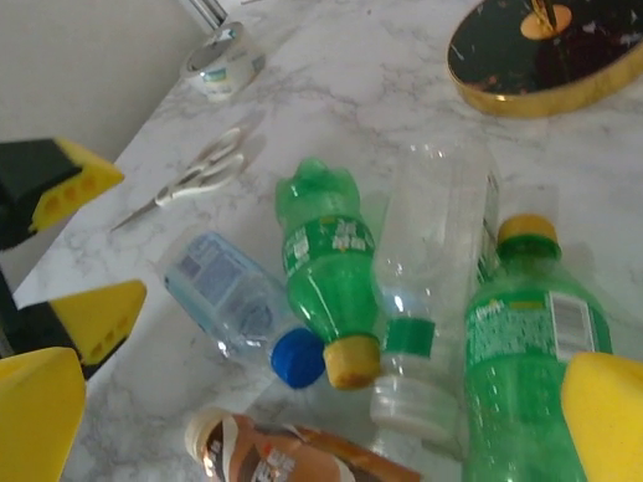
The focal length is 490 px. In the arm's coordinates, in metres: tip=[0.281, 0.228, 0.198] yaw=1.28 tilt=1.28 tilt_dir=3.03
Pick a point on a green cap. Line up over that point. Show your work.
Green cap: at (409, 337)
Going straight down, the gripper lands: below the image
Error right in the image ~ -0.030 m
Error up in the image ~ 0.080 m
Image right, in the arm's axes = (cos(yaw), sin(yaw)) = (cos(1.28), sin(1.28)) = (0.287, 0.958)
Image up, in the arm's axes = (-sin(yaw), cos(yaw)) = (-0.958, 0.287)
Move = error right * image right + error up * image up = -0.030 * (0.287, 0.958) + 0.080 * (-0.958, 0.287) = (-0.085, -0.006) m
Target = tip + move = (0.281, 0.228) + (-0.085, -0.006) = (0.196, 0.222) m
Length of the move = sqrt((-0.085)**2 + (-0.006)**2) = 0.085 m
Already lined up (within 0.02 m)? 0.085 >= 0.02, so no
